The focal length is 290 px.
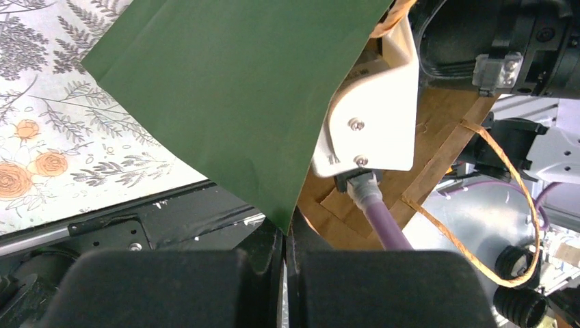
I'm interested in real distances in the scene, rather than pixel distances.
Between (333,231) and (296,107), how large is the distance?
111 millimetres

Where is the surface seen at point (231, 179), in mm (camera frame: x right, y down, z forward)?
(-26, 5, 129)

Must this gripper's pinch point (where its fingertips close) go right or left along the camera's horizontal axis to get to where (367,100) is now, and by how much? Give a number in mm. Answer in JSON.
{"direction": "right", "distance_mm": 29}

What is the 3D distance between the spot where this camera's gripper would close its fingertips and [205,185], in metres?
0.251

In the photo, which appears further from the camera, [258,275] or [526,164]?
[526,164]

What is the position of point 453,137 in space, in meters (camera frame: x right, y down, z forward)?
(0.121, -0.022, 0.219)

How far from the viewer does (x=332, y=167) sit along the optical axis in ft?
0.398

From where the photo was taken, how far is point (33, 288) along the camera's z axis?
0.224m

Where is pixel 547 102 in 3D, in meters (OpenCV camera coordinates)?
(0.539, -0.137, 0.612)

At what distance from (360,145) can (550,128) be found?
39.5 centimetres

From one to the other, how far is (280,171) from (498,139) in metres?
0.420

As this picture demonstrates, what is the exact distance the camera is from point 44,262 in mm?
288

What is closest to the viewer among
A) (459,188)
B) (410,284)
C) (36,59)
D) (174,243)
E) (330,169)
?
(410,284)

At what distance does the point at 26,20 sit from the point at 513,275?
0.918 m

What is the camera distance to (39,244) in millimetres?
314

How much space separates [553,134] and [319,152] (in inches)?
15.88

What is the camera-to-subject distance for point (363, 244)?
7.64 inches

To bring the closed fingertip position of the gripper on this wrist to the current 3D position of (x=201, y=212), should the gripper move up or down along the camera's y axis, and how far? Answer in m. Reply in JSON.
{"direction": "down", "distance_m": 0.039}

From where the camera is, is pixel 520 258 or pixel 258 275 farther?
pixel 520 258

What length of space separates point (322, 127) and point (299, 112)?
1.1 centimetres

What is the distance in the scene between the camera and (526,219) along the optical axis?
0.677 m

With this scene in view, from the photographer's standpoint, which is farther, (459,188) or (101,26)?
(459,188)

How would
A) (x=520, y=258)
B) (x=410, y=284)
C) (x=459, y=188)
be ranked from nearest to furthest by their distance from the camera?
(x=410, y=284) → (x=459, y=188) → (x=520, y=258)

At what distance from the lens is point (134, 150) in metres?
0.334

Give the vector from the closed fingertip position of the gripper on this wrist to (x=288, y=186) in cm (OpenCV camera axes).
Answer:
(0.1, -1.2, -3.9)

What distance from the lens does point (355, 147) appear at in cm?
11.5

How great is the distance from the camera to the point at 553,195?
67.5 cm
